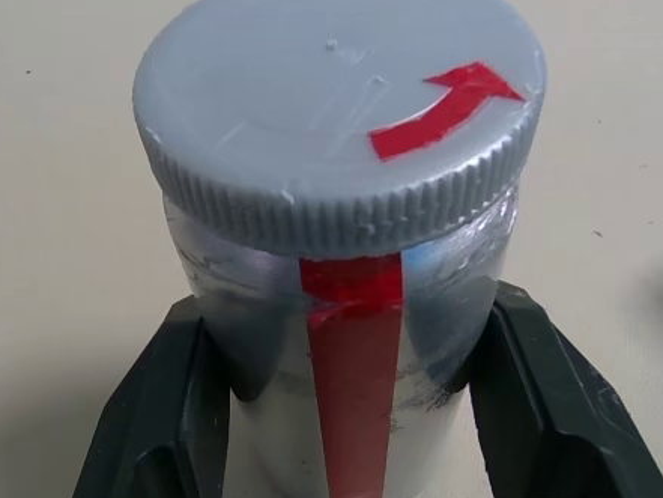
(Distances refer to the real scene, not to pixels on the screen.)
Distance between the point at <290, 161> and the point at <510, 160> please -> Approximately 23 millimeters.
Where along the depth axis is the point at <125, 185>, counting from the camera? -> Approximately 208 millimeters.
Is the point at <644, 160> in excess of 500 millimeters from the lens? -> No.
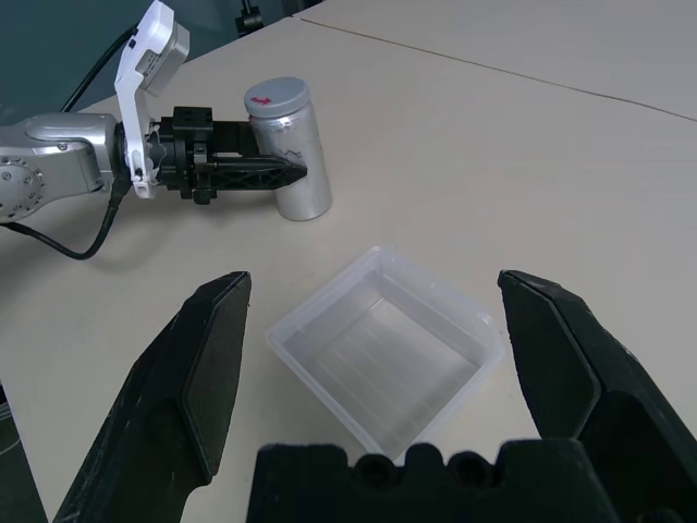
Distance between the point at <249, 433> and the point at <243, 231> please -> Approximately 193 millimeters.
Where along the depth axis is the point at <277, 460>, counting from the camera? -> Approximately 61 millimeters.
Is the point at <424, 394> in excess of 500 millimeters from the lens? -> No.
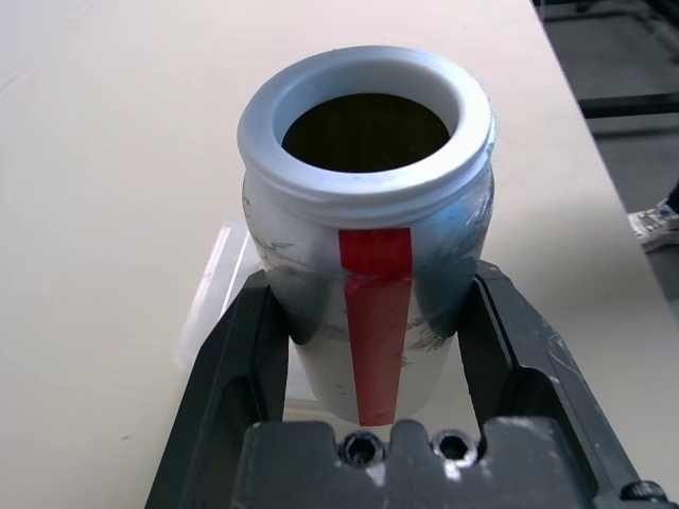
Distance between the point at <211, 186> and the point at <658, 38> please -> Approximately 2244 millimeters.
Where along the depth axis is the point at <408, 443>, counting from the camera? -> Approximately 61 millimeters.
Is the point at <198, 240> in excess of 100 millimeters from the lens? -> Yes.
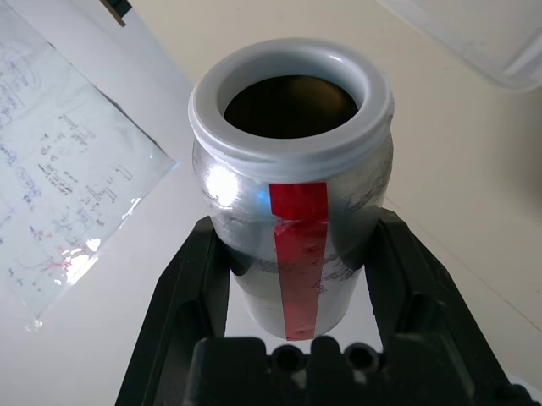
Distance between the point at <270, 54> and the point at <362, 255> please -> Approximately 62 millimeters.
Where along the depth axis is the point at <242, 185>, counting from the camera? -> Approximately 71 millimeters.
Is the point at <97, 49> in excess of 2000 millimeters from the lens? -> No.
